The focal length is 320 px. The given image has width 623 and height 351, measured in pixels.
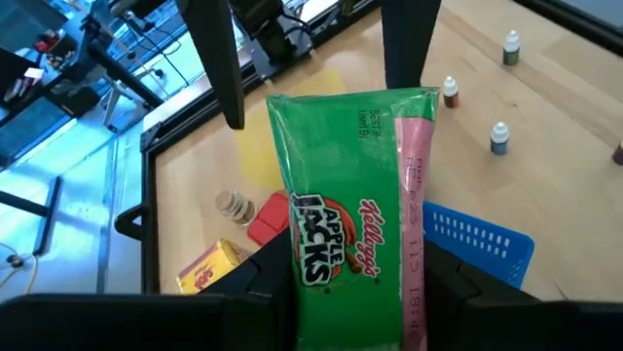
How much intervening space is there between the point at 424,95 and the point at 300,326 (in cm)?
6.1

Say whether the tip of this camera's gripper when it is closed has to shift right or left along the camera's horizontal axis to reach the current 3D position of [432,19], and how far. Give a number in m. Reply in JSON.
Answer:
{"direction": "right", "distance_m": 0.029}

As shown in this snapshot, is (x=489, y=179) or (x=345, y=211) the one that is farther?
(x=489, y=179)

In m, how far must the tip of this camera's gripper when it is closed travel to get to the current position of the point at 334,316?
0.041

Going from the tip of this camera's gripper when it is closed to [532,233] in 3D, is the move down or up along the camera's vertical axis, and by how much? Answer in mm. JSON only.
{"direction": "down", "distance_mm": 38}

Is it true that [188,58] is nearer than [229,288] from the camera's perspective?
No

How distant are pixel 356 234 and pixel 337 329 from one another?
0.86 inches

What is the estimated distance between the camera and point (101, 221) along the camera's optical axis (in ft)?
7.261

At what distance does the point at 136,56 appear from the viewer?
2341 mm

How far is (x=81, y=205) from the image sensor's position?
2.446 meters

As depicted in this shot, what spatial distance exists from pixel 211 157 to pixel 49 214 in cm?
279.8

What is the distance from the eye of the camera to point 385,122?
72 mm

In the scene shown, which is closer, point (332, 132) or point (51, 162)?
point (332, 132)

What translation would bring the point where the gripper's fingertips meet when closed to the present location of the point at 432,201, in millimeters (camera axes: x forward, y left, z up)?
(280, -136, -9)

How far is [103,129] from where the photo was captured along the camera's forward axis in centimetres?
290.5

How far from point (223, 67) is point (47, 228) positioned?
319.7 centimetres

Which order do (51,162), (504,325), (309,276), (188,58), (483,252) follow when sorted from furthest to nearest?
(51,162) > (188,58) > (483,252) > (309,276) > (504,325)

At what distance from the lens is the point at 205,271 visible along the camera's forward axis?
326 millimetres

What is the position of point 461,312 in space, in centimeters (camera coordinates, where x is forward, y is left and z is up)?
(5.8, -2.7, -2.5)

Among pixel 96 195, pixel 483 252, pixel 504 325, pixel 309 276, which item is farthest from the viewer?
pixel 96 195

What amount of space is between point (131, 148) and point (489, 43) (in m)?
2.679

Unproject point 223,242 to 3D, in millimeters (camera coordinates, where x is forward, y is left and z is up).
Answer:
(342, 99, -69)

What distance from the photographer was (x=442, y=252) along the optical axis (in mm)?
80

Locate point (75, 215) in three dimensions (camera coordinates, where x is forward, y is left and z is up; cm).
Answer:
(240.1, 184.0, -28.5)

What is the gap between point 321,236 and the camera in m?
0.071

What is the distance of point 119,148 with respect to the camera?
2.602m

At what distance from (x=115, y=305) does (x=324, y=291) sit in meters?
0.045
